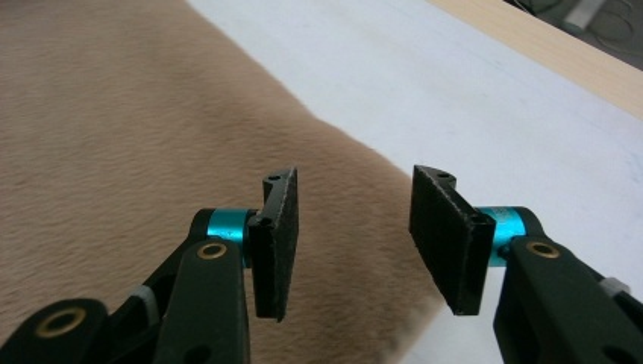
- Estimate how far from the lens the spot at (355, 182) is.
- 0.171 metres
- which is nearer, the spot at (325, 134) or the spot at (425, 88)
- the spot at (325, 134)
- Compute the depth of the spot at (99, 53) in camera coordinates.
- 0.207 metres
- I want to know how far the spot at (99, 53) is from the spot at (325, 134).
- 0.154 metres
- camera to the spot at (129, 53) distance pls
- 0.207 metres
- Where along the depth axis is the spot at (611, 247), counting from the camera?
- 0.164 metres
